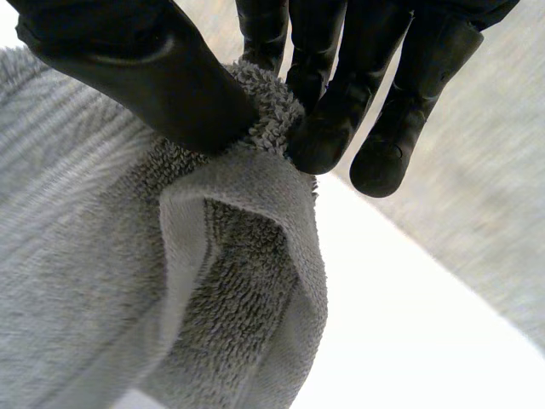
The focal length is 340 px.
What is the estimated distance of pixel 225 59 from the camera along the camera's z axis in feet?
2.632

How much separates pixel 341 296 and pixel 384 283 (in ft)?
0.337

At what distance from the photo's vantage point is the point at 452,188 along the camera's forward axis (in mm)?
605

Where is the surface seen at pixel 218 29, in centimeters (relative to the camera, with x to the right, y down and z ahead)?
(-12.1, -40.9, 79.3)

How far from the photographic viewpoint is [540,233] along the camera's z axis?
1.804ft

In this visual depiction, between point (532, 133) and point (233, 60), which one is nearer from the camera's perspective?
point (532, 133)

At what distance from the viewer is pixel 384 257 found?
56.4 centimetres

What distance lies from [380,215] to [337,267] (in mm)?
233

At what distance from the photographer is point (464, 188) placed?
0.595m

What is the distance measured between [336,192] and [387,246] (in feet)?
0.463

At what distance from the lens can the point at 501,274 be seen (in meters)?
0.596

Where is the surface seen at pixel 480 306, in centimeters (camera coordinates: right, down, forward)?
(38.2, 18.9, 60.2)

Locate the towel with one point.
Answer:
(213,255)

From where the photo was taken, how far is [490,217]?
584 millimetres

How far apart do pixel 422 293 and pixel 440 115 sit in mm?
309

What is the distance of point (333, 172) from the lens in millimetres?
715
